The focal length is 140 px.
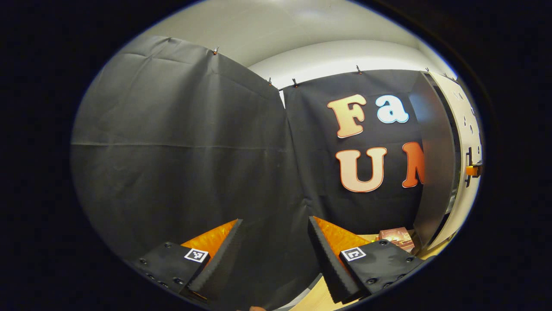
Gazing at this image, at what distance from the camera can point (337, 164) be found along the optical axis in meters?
0.876

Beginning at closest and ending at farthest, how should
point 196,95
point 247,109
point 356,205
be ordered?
point 196,95, point 247,109, point 356,205

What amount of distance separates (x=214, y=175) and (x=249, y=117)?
0.365m

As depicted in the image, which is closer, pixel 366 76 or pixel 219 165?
pixel 219 165

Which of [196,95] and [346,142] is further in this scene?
[346,142]

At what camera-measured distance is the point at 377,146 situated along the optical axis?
27.35 inches

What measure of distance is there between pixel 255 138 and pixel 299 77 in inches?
34.29

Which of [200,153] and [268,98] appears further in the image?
[268,98]

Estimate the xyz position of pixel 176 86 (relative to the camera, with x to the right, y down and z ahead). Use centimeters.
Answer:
(-33.1, -26.9, 31.5)

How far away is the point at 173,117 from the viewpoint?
0.313m

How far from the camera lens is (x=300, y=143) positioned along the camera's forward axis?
3.215 ft

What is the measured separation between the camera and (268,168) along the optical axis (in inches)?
26.99

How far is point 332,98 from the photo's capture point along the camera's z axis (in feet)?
2.864

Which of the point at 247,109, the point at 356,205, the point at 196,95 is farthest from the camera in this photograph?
the point at 356,205

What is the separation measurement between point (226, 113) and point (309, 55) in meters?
1.718

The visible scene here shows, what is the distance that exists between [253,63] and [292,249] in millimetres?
3044

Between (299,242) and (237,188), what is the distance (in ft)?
2.105

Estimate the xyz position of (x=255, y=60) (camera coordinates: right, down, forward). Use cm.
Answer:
(-35.4, -202.9, 194.5)

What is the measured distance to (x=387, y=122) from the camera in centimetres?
64.1

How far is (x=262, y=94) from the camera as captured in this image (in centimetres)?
79.1

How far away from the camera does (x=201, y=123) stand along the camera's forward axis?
40.8cm

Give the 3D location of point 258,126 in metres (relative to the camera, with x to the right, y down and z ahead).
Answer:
(-0.087, -0.177, 0.685)

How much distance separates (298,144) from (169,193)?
0.864m
